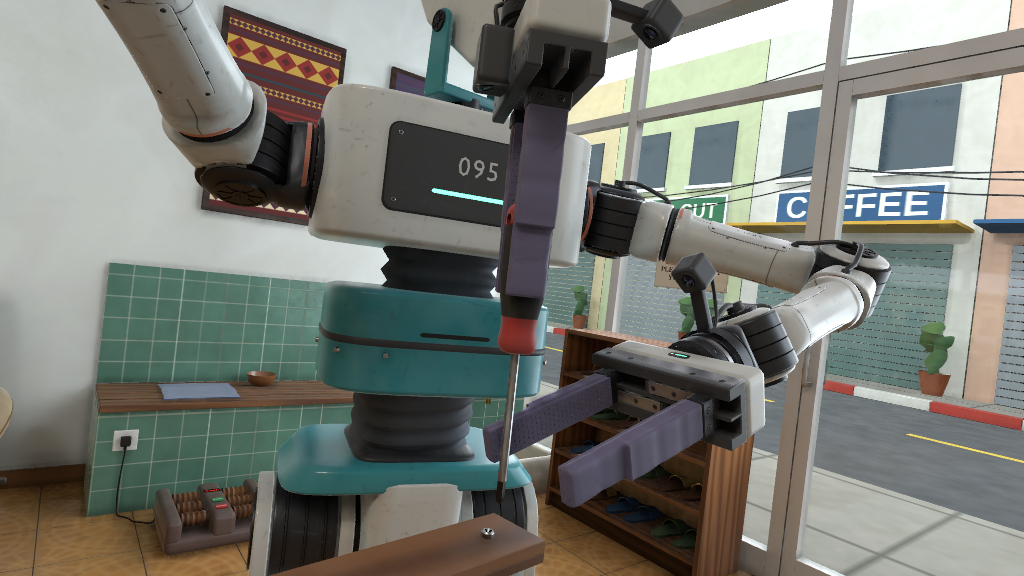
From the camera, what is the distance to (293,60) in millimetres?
2973

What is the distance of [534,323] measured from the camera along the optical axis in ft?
1.234

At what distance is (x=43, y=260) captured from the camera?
7.990ft

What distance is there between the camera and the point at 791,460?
2.348m

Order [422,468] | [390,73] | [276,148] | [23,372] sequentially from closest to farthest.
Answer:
[276,148], [422,468], [23,372], [390,73]

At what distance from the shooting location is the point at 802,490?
2.304m

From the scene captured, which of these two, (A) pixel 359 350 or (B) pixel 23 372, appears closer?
(A) pixel 359 350

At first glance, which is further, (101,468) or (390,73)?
(390,73)

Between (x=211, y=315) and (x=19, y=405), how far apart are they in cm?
81.5

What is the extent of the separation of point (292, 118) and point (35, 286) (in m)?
1.371

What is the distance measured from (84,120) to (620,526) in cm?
297.3

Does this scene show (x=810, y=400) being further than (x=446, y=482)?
Yes

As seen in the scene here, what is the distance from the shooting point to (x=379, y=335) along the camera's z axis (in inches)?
24.47

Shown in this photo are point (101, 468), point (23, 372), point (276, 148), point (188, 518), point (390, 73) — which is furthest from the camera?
point (390, 73)

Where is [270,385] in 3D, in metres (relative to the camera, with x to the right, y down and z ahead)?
(-1.246, 0.503, 2.930)

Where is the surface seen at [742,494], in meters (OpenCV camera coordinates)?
(0.980, 0.878, 2.414)

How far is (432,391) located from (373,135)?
28.7cm

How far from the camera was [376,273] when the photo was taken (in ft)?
11.088

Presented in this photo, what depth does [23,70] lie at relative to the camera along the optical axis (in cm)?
234.9

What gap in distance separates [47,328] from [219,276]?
2.325 ft

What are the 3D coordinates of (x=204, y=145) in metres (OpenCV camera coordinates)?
(-0.297, -0.138, 0.549)

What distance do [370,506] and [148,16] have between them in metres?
0.556

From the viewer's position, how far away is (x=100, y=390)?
2457mm
